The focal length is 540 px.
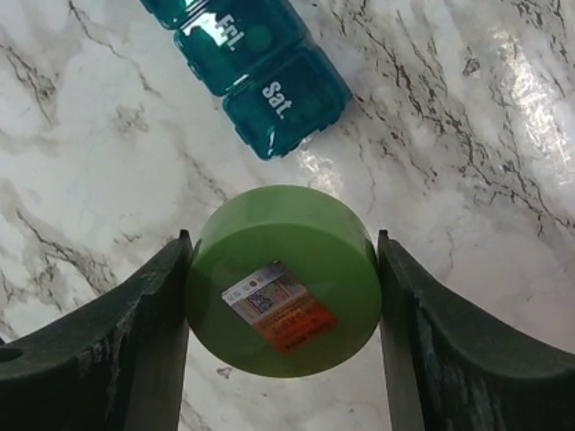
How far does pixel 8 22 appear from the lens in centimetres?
22.8

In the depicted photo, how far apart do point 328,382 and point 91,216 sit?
0.447ft

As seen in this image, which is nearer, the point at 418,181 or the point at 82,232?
the point at 418,181

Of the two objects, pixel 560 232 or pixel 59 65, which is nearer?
pixel 560 232

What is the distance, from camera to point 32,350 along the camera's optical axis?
78 millimetres

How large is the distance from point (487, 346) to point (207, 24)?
14.9 cm

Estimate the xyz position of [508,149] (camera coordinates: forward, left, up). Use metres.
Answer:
(0.201, -0.084, 0.025)

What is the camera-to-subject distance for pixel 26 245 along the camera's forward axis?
0.272m

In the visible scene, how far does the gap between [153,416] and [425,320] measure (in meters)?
0.050

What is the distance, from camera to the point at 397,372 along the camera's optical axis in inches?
4.11

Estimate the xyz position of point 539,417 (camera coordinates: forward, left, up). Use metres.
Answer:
(0.048, -0.022, -0.018)

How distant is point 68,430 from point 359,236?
8.0 cm

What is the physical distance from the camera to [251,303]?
12.8 centimetres

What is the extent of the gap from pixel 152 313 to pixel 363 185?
0.449 feet

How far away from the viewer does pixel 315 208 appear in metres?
0.127

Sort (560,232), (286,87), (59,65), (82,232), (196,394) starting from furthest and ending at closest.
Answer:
1. (196,394)
2. (82,232)
3. (59,65)
4. (560,232)
5. (286,87)

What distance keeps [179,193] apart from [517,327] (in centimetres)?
15.6

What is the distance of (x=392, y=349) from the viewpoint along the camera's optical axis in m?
0.110

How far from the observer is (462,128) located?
7.95 inches

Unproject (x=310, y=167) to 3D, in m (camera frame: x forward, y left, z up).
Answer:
(0.222, -0.010, 0.020)

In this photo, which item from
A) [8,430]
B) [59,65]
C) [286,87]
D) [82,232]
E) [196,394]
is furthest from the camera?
[196,394]

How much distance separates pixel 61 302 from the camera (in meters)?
0.281
